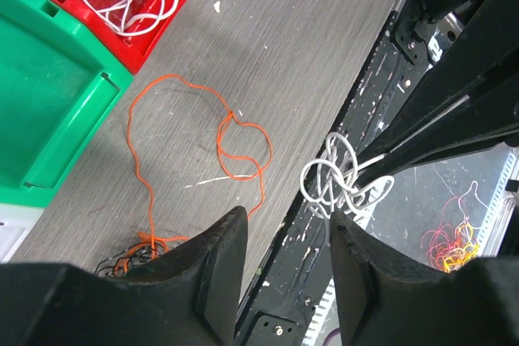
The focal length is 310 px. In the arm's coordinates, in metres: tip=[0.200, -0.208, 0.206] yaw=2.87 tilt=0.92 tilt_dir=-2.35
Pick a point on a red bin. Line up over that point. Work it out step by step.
Red bin: pixel (129, 48)
Going straight down, the gripper lands at: (185, 174)
Error right in the image ≈ -0.051 m
Error up in the image ≈ 0.102 m
Image right, in the arm's axes = (cos(yaw), sin(yaw)) = (cos(2.87), sin(2.87)) = (-0.963, 0.268)
Image up, in the arm's axes = (-sin(yaw), cos(yaw)) = (-0.268, -0.963)
Move = error right × image right + error up × image up = -0.051 × (-0.963, 0.268) + 0.102 × (-0.268, -0.963) = (0.022, -0.112) m
Target = tip + move = (0.200, -0.208) + (0.022, -0.112) = (0.222, -0.320) m
Length of the move = √(0.022² + (-0.112)²) = 0.114 m
Lined up before the move (within 0.02 m)? 0.114 ≥ 0.02, so no
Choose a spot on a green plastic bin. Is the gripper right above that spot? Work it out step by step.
Green plastic bin: pixel (57, 79)
Going straight down, the gripper lands at: (185, 174)
Error right in the image ≈ -0.099 m
Error up in the image ≈ 0.083 m
Image right, in the arm's axes = (cos(yaw), sin(yaw)) = (cos(2.87), sin(2.87)) = (-0.963, 0.268)
Image up, in the arm's axes = (-sin(yaw), cos(yaw)) = (-0.268, -0.963)
Move = error right × image right + error up × image up = -0.099 × (-0.963, 0.268) + 0.083 × (-0.268, -0.963) = (0.073, -0.106) m
Target = tip + move = (0.200, -0.208) + (0.073, -0.106) = (0.273, -0.314) m
Length of the move = √(0.073² + (-0.106)²) = 0.129 m
Lined up (within 0.02 m)? 0.129 ≥ 0.02, so no
